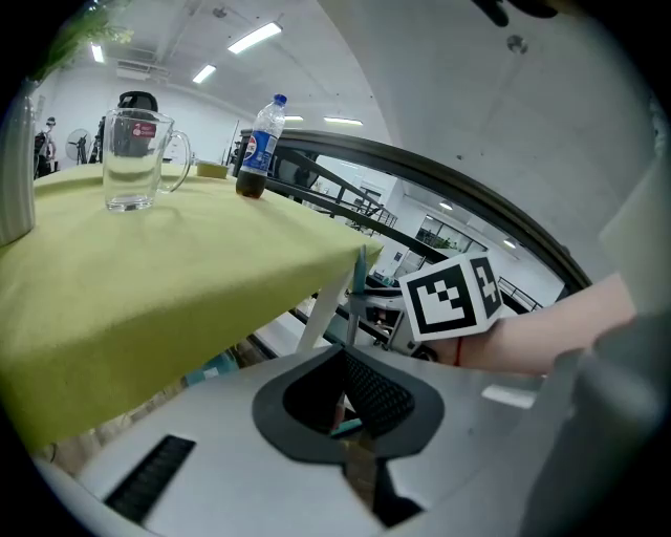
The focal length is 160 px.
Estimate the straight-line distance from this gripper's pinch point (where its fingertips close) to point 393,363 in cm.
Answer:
4.1

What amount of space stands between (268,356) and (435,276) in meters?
0.872

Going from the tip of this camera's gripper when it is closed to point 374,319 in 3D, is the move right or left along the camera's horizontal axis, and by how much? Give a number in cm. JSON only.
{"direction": "right", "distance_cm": 4.0}

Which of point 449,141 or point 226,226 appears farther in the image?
point 449,141

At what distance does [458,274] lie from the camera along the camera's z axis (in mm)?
104

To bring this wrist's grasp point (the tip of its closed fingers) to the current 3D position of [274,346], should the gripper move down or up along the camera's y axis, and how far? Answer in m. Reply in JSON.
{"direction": "down", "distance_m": 0.370}

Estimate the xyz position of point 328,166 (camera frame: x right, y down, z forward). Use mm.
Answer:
(-299, -3211, 4555)

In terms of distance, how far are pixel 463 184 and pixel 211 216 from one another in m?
0.531

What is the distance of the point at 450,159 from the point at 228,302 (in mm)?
4797

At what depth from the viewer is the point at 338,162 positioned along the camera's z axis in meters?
4.467

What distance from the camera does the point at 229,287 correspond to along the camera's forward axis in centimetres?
7.6

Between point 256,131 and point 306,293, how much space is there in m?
0.338

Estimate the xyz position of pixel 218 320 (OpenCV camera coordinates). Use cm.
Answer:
(-6.3, 2.8, 7.0)

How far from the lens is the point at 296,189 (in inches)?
22.36

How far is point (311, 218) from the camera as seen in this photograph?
0.307 meters

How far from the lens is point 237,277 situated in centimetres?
8.4

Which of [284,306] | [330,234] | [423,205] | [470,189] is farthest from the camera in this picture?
[423,205]

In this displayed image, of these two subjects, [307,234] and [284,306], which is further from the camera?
[307,234]

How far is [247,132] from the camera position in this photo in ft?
1.963

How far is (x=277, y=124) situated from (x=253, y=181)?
13.2 cm

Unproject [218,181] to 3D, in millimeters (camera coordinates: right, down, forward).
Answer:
(-327, -233, 343)

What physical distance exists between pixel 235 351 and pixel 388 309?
0.833 m

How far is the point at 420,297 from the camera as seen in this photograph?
127mm

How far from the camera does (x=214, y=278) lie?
0.247ft

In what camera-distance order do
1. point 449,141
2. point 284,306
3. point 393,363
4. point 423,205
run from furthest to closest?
point 423,205 > point 449,141 > point 284,306 > point 393,363

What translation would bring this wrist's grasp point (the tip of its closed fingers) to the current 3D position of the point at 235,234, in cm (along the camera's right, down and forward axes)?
(-10.3, -8.3, 2.0)

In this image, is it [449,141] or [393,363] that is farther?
[449,141]
